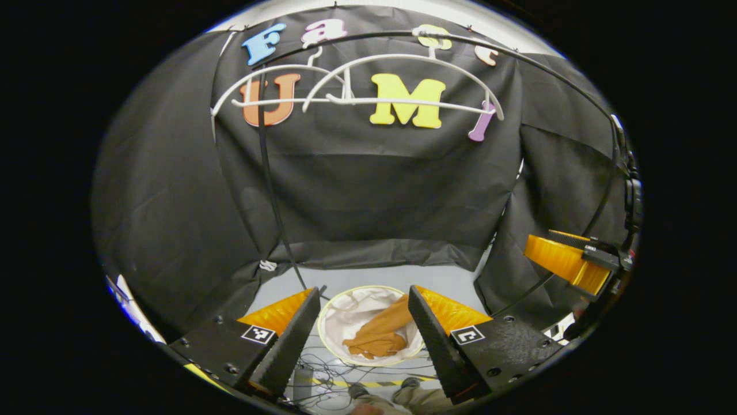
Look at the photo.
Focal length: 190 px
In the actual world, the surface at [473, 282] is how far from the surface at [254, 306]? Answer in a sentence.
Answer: The distance is about 151.1 centimetres.
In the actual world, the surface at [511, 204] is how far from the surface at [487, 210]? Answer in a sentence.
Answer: The distance is about 14.4 centimetres.
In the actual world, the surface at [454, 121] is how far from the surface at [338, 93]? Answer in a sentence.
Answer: The distance is about 51.0 centimetres.
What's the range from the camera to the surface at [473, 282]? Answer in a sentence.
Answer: That's 110.6 centimetres.
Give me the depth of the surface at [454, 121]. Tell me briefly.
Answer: 65.4 centimetres from the camera.
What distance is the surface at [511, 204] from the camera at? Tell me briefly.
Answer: Roughly 75.2 centimetres.
